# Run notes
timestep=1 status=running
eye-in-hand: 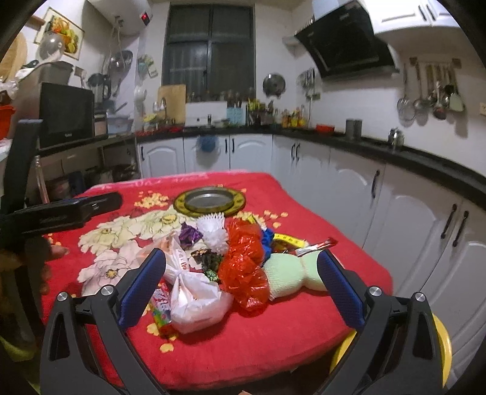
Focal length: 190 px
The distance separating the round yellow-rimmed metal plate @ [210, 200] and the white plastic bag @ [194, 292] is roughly 35 cm.
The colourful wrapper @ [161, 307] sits 18 cm from the camera.
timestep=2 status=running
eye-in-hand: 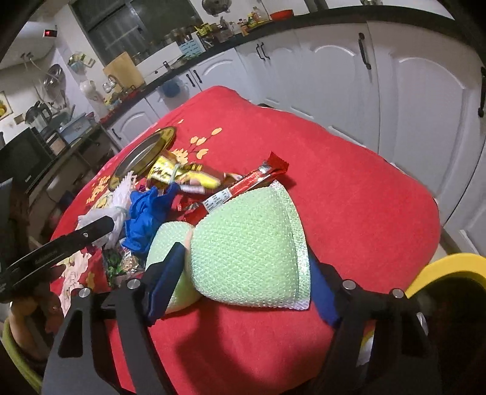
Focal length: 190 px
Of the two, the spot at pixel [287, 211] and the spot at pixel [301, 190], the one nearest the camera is the spot at pixel [287, 211].
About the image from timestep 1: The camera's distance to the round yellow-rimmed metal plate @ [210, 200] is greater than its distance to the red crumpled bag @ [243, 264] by 32 cm.
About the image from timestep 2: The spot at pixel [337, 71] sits 52 cm from the camera.
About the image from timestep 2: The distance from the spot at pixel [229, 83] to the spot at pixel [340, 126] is 102 cm.
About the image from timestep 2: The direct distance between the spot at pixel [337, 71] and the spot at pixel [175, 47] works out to 173 cm.
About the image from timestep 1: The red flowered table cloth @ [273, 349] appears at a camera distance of 16 cm.
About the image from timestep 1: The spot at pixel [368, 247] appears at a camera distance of 73 cm.
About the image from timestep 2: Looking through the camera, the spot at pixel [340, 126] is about 75 cm away.
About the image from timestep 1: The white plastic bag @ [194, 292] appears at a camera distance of 19 cm.
